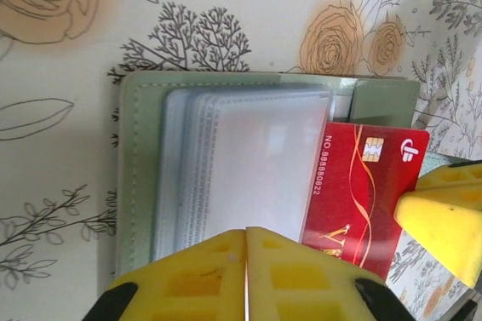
If the red credit card at column 361, row 190 slid a bit rightward in the camera's view, would the room between it and the gripper become larger or smaller? larger
Which image direction, left or right, takes a centred tool away from the card holder at column 139, row 174? right
If the wrist turned the camera away from the card holder at column 139, row 174, would it be turning left or right? right
